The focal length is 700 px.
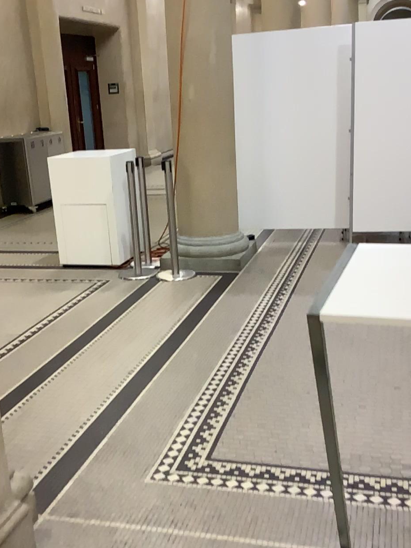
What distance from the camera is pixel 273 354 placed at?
4.05m

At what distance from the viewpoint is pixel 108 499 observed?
8.89 feet

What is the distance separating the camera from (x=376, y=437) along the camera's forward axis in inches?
121

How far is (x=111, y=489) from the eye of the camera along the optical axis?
9.12 feet

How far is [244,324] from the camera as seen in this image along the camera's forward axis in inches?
179

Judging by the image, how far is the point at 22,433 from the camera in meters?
3.23

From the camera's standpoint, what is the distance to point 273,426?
320 cm

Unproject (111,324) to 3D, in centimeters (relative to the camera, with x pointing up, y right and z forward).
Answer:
(-34, -63, 469)

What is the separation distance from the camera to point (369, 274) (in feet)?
5.16

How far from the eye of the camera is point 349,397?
346 centimetres

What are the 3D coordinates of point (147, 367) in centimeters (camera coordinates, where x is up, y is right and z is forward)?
(-52, -32, 394)
